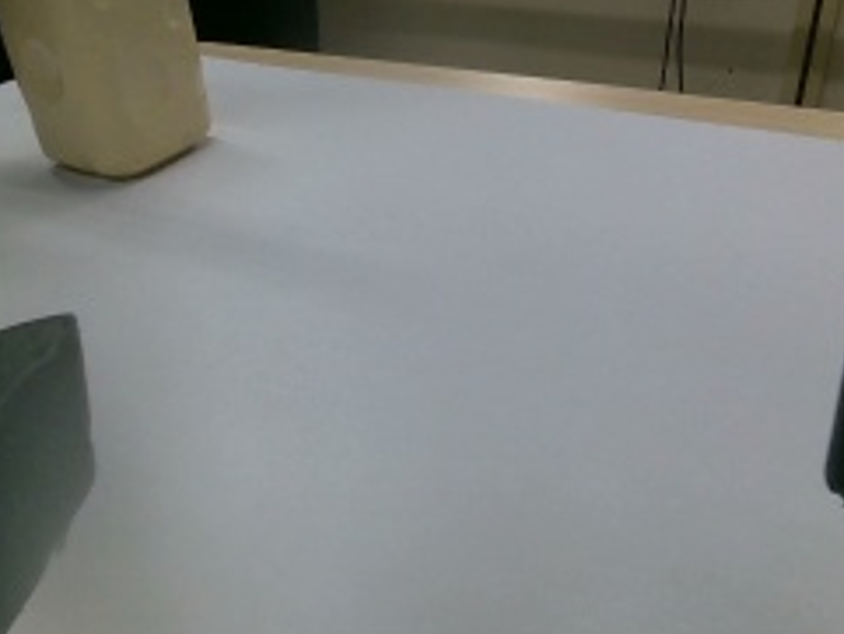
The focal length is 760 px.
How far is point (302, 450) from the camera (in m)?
0.232
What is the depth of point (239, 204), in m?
0.382
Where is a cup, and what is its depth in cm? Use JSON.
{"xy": [96, 26], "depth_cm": 37.5}
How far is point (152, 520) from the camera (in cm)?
21.5
